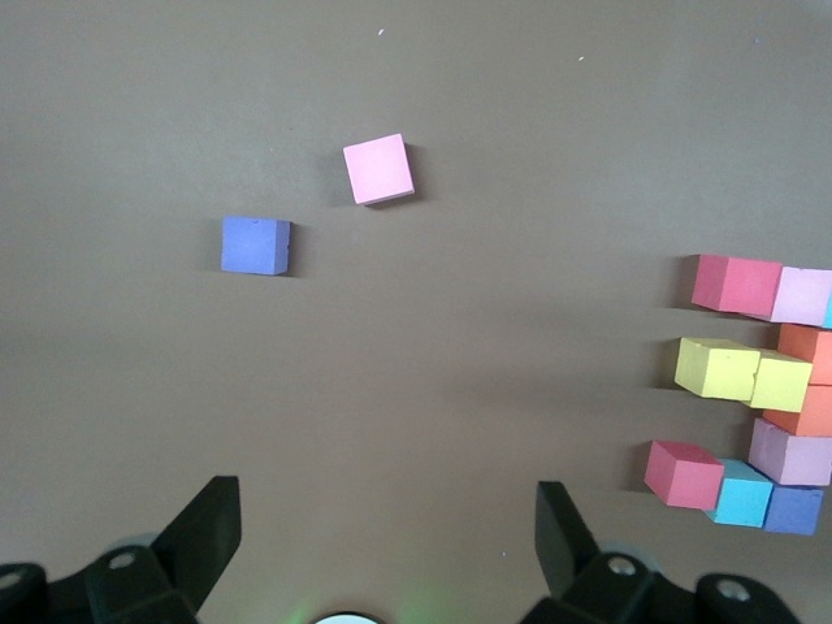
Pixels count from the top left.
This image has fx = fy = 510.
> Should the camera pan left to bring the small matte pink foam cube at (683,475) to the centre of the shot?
no
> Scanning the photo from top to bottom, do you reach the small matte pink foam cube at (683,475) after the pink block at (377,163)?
yes
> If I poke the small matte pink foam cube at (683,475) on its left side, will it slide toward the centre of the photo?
no
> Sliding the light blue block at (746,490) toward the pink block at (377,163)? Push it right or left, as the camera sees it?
left
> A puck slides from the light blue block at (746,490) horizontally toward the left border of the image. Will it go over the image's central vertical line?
yes
